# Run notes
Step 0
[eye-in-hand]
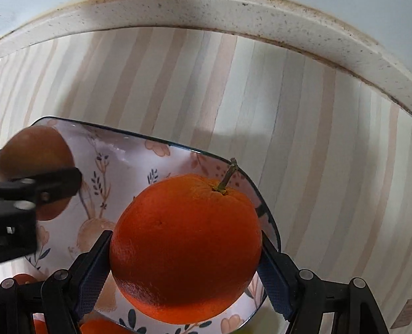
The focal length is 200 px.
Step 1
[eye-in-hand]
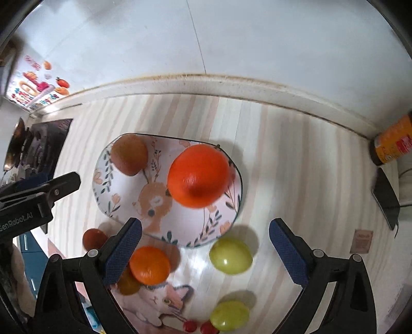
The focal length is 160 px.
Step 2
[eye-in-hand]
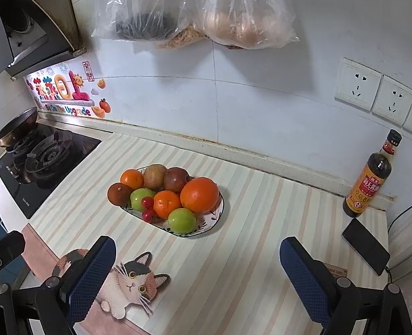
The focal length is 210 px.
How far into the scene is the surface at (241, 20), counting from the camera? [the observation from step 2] 24.5cm
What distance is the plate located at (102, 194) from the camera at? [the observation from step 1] 26.4cm
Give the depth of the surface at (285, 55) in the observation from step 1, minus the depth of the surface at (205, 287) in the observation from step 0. 8.6cm
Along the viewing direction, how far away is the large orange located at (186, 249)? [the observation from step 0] 7.5cm
